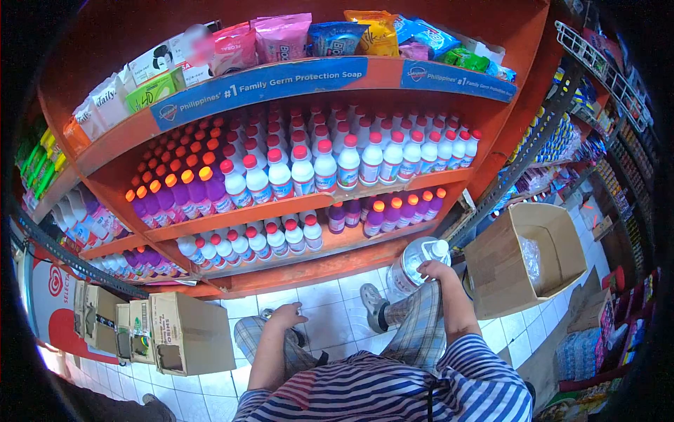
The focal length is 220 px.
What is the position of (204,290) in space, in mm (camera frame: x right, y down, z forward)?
(-618, 355, 790)

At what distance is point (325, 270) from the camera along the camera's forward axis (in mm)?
948

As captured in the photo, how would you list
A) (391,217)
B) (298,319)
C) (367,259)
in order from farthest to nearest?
(367,259) → (391,217) → (298,319)

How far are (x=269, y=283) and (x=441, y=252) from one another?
73.1 cm

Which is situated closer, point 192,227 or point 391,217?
point 192,227

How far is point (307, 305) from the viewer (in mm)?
920

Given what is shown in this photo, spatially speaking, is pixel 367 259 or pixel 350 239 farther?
pixel 367 259

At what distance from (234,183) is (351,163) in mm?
235

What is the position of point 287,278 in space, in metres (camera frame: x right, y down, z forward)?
(-0.239, 0.299, 0.932)

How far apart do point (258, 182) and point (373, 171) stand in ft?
0.775

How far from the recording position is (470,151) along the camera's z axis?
46.2 cm

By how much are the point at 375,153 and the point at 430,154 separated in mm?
138

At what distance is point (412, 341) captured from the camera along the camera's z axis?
0.454 metres

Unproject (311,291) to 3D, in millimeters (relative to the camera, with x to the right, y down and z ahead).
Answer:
(-132, 370, 961)

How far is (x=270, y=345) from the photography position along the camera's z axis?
15.92 inches

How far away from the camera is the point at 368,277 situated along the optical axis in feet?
3.335

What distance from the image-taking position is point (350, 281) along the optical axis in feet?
3.314

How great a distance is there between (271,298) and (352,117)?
0.858m

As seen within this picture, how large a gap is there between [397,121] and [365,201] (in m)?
0.287

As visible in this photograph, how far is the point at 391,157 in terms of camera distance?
434 millimetres

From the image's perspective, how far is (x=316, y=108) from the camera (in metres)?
0.469

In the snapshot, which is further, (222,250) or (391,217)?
(391,217)

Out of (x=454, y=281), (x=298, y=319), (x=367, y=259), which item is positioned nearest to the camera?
(x=454, y=281)
